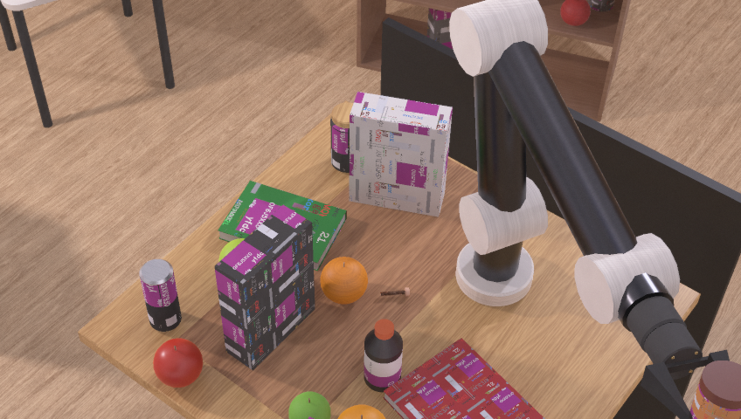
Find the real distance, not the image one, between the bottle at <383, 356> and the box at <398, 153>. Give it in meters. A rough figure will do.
about 0.4 m
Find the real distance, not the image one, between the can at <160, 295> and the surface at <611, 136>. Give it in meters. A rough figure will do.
about 0.8 m
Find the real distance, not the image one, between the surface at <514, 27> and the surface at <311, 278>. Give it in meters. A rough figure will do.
about 0.5 m
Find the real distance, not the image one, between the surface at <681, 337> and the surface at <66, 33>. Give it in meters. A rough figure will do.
about 2.7 m
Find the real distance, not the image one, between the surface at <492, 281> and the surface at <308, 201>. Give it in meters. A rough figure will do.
about 0.4 m
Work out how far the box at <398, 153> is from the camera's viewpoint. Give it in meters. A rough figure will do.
about 2.0 m
